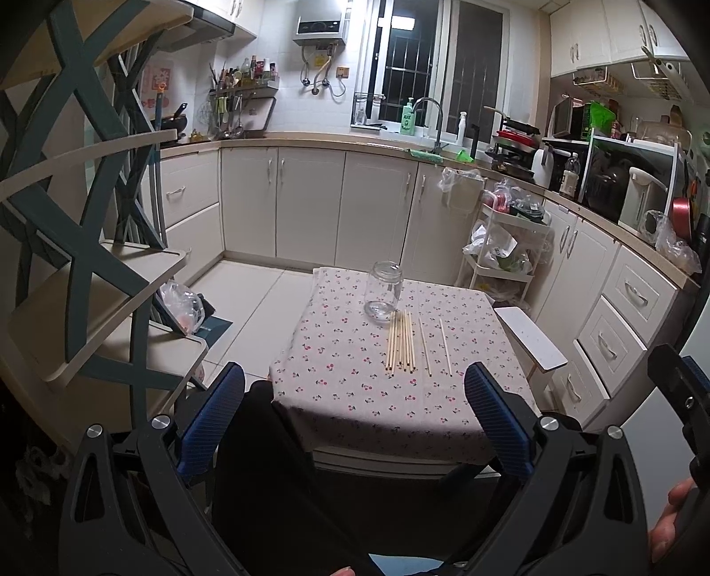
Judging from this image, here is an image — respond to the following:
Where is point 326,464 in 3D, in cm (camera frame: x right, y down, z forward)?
(-8.3, 56.1, 73.9)

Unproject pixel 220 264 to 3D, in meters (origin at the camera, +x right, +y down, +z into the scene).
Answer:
(-0.907, -0.163, 1.726)

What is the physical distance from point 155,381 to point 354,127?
77.31 inches

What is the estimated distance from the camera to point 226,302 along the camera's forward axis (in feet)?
4.538

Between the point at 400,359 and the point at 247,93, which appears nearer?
the point at 400,359

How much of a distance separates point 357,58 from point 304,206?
4.047 ft

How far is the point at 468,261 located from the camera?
1.362 meters

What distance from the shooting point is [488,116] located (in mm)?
1618

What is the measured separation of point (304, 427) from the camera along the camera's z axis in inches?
18.00

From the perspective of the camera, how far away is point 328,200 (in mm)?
1494

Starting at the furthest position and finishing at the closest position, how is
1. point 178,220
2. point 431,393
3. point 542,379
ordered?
1. point 178,220
2. point 542,379
3. point 431,393

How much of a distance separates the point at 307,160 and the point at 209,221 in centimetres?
71.2

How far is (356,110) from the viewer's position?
1.686m

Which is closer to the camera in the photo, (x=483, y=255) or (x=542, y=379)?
(x=542, y=379)

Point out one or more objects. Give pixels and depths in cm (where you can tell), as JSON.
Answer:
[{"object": "glass jar", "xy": [384, 288]}, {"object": "cherry-print tablecloth", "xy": [346, 390], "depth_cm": 48.8}, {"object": "wooden skewers", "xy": [402, 340], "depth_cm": 63.3}]

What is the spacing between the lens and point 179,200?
1.154 metres

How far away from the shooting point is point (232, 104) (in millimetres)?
1549

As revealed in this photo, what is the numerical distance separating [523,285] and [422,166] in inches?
35.42
